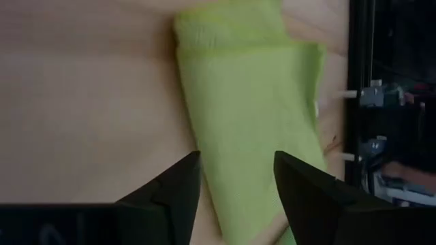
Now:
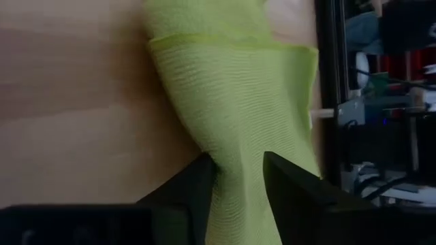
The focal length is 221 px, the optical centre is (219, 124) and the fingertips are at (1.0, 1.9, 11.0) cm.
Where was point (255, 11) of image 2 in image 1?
[271, 14]
